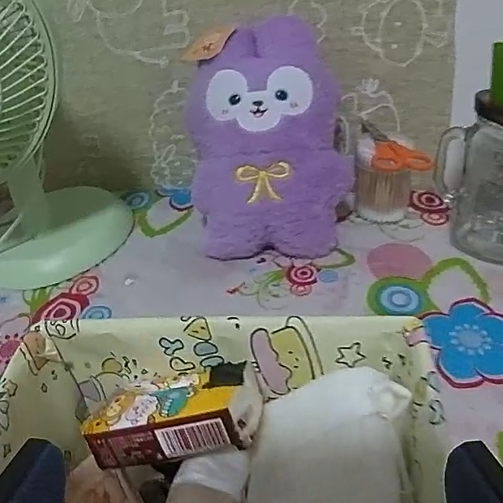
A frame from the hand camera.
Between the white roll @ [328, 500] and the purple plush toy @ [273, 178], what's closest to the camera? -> white roll
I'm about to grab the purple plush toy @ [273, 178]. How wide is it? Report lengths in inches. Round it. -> 5
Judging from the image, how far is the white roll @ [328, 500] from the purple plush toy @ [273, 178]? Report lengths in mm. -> 284
